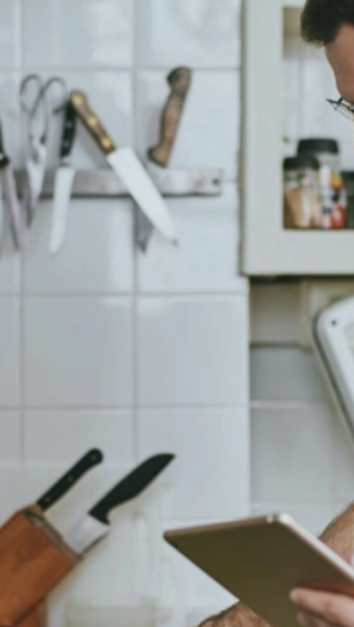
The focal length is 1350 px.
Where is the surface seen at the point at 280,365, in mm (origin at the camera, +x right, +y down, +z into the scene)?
(170, 86, 2203)

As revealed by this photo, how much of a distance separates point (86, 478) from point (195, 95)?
61 centimetres

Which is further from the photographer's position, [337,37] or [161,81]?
[161,81]

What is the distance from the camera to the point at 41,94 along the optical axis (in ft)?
6.67

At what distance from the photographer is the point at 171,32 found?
208 centimetres

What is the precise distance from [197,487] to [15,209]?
19.7 inches

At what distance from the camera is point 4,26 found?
2072 mm

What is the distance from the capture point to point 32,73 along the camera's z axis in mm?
2069

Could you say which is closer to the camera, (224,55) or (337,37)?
(337,37)

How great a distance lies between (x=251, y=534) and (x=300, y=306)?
130 cm

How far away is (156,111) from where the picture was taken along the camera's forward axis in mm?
2074

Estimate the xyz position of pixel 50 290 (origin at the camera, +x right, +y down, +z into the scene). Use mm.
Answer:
(-191, -35, 2055)

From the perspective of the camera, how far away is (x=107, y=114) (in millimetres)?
2069

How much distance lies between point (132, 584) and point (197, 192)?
0.60 metres

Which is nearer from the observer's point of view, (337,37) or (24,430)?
(337,37)

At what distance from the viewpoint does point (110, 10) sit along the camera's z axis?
2074mm

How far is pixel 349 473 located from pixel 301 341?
0.24m

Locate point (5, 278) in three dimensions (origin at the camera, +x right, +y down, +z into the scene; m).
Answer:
(-0.26, -0.05, 2.05)

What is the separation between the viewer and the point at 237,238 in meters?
2.06

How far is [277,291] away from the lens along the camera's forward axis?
219 centimetres

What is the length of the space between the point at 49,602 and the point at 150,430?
297mm
